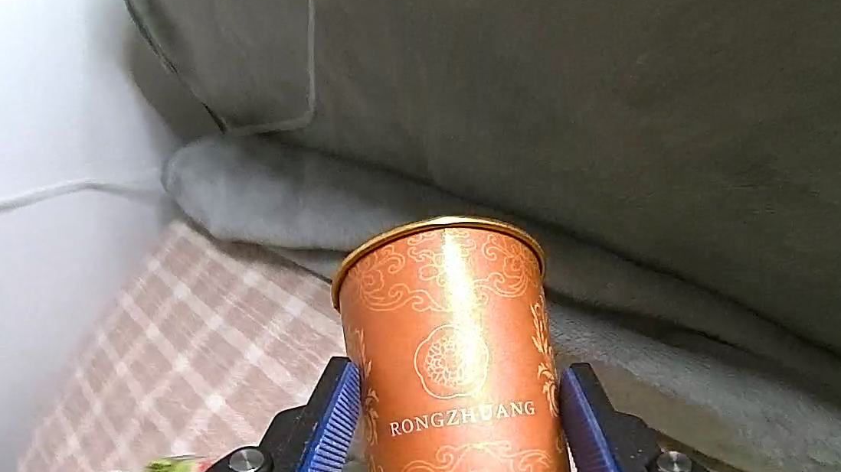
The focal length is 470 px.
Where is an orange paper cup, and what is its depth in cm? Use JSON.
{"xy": [461, 396], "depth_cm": 10.1}
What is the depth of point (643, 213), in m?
0.145
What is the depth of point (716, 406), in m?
0.141
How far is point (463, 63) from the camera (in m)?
0.140
